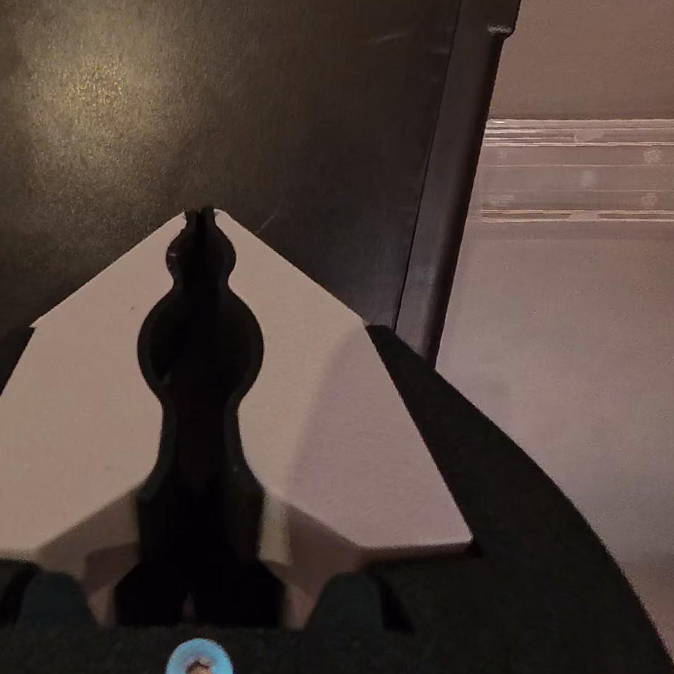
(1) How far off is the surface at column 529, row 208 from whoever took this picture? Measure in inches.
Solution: Its depth is about 14.9 inches.
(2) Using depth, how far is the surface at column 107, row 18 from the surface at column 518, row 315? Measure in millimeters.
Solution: Best guess: 311 millimeters.
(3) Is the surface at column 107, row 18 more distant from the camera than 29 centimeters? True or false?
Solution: False
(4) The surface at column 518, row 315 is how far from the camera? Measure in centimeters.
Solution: 38.9 centimeters or so.
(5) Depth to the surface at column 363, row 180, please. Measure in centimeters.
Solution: Somewhere near 15.0 centimeters.
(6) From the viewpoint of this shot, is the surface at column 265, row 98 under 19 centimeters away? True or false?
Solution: True
